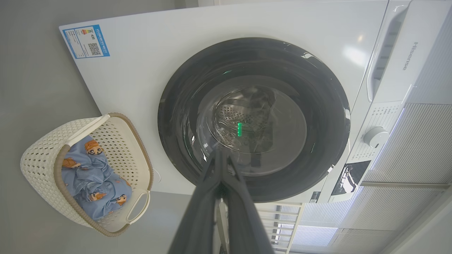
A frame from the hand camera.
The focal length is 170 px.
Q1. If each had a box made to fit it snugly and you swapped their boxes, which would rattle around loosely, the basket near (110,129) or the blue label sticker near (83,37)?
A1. the blue label sticker

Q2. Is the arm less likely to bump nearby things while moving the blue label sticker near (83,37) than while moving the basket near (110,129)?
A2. yes

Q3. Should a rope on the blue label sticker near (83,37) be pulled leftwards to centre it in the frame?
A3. no

